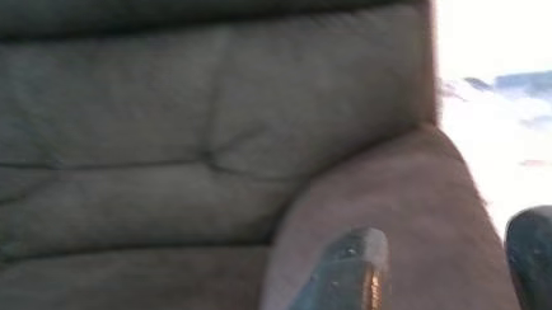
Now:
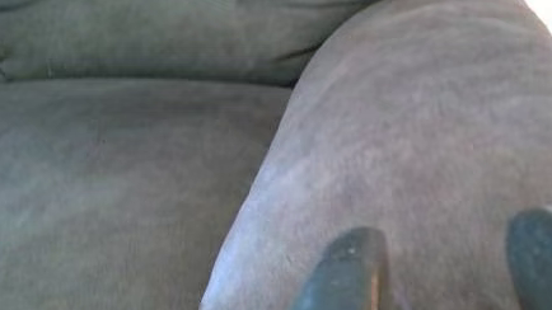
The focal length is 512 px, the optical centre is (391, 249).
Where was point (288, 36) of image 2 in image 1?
[258, 205]
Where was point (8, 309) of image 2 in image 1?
out of view
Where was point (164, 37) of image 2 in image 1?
[149, 215]
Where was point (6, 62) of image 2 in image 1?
[6, 245]
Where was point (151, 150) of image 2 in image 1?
out of view
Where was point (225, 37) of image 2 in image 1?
[204, 211]
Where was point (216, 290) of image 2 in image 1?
out of view
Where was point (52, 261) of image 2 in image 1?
out of view
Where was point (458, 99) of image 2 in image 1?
out of view
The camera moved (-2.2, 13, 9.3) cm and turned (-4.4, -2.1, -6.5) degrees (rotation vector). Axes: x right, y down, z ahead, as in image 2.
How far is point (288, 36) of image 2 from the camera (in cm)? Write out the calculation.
Match in image 1: (258, 205)
Lens distortion: small
Without the rotation = (258, 205) rotated by (4.4, 2.1, 6.5) degrees = (285, 152)
Parallax in y = 152 - 36 = 116 px
Pixels from centre = 152 - 249 = -97 px
Depth = (focal length · move down - pixels from centre · move ahead) / parallax = (512 · 13 - (-97) · 9.3) / 116 = (6656 - (-902.1)) / 116 = 7558.1 / 116 = 65.2 cm
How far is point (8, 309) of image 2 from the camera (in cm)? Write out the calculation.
Match in image 1: out of view, so can't triangulate
Estimated depth ≈ 33.4 cm
